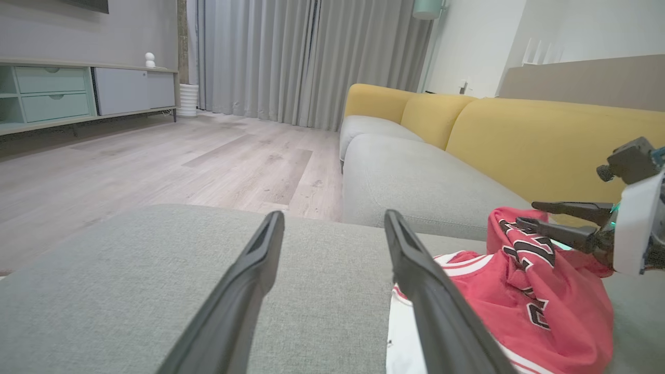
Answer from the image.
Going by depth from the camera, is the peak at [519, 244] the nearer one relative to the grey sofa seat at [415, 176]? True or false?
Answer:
True.
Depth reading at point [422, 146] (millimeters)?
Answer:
~1338 millimetres.
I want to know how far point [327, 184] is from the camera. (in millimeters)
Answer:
~1619 millimetres.
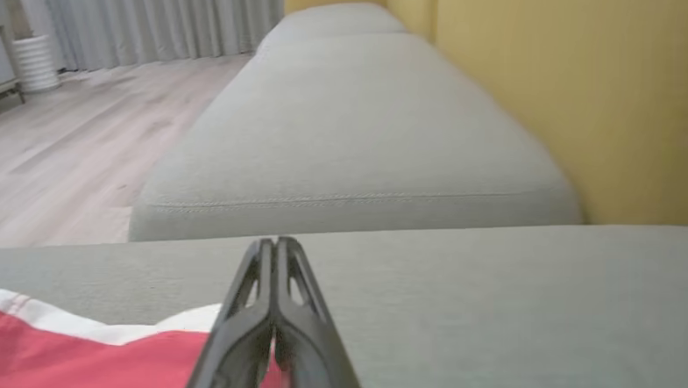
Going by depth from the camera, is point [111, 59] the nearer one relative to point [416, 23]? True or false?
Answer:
False.
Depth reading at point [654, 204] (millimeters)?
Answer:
~490 millimetres.
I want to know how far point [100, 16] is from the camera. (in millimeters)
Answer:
~3253 millimetres.
